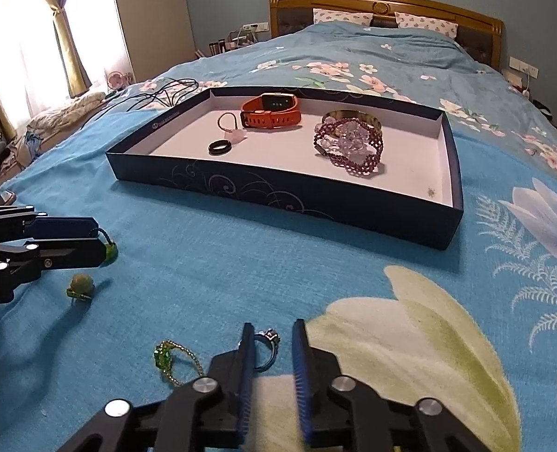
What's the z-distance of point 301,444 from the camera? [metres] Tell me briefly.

Approximately 0.087 m.

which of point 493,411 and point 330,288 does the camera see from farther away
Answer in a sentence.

Point 330,288 is farther.

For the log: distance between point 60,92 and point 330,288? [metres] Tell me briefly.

Around 2.788 m.

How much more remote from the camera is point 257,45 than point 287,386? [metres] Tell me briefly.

1.349 m farther.

